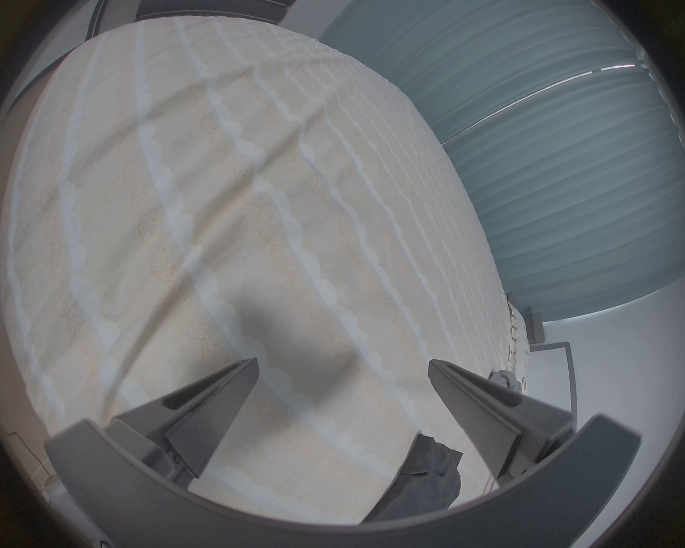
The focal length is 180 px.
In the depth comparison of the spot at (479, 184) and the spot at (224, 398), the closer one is the spot at (224, 398).
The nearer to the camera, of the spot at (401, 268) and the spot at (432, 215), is the spot at (401, 268).
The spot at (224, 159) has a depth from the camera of twelve centimetres.
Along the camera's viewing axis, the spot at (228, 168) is twelve centimetres out.
